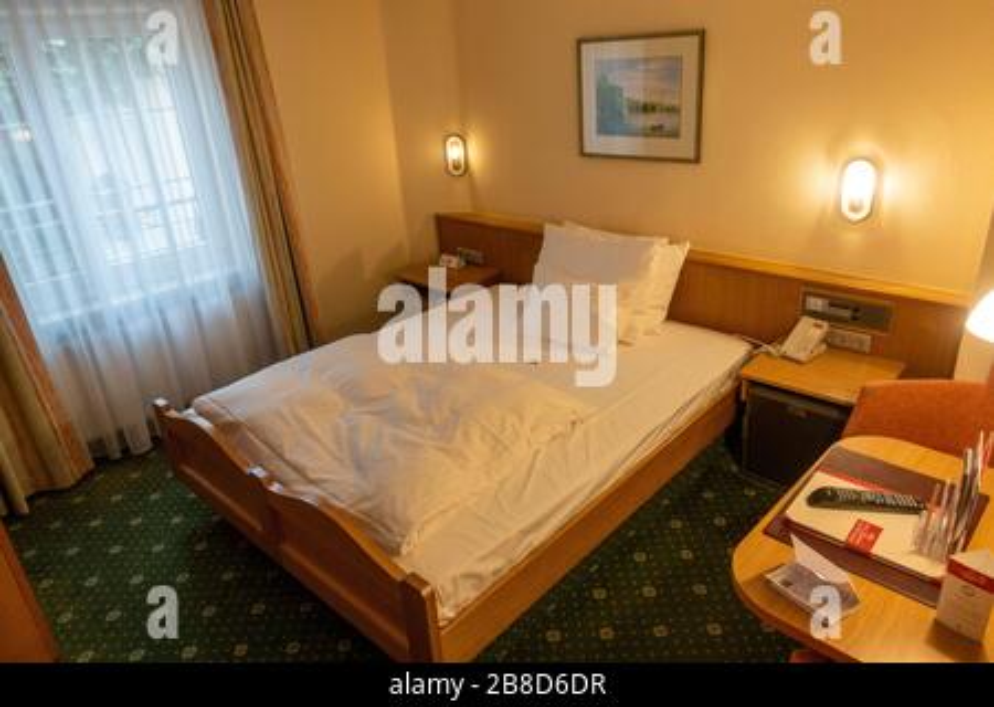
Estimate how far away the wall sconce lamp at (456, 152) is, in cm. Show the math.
Opposite edges: (454, 133), (457, 176)
True span parallel to the image plane ~ 25.1 cm
Span in the image = sqrt((457 - 454)**2 + (176 - 133)**2) = 43 px
Focal length ~ 680 px
Distance = focal length * true span / span in the image = 680 * 25.1 / 43 = 396.9 cm
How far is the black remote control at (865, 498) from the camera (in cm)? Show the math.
Opposite edges: (807, 496), (924, 504)
True span parallel to the image plane ~ 28.8 cm
Span in the image = sqrt((924 - 807)**2 + (504 - 496)**2) = 117 px
Distance = focal length * true span / span in the image = 680 * 28.8 / 117 = 167.4 cm
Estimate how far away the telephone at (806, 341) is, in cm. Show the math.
Opposite edges: (810, 316), (797, 361)
True span parallel to the image plane ~ 18.6 cm
Span in the image = sqrt((810 - 797)**2 + (361 - 316)**2) = 47 px
Distance = focal length * true span / span in the image = 680 * 18.6 / 47 = 269.1 cm
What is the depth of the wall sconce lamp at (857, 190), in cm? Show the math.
Opposite edges: (862, 157), (855, 222)
True span parallel to the image plane ~ 24.6 cm
Span in the image = sqrt((862 - 855)**2 + (222 - 157)**2) = 65 px
Distance = focal length * true span / span in the image = 680 * 24.6 / 65 = 257.4 cm
